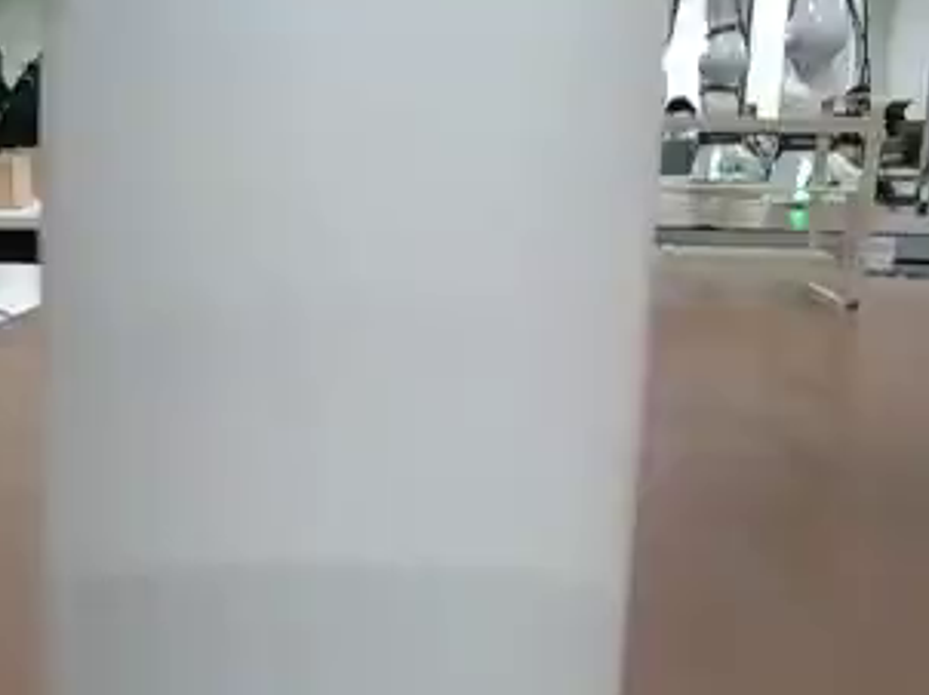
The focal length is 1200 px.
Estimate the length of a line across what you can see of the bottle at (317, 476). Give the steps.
Real size ≈ 4.9 cm
Edge pixels: (50, 476), (635, 476)
Size in pixels = 635 - 50 = 585 px
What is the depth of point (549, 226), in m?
0.088
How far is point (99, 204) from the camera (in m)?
0.089
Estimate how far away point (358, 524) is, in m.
0.088
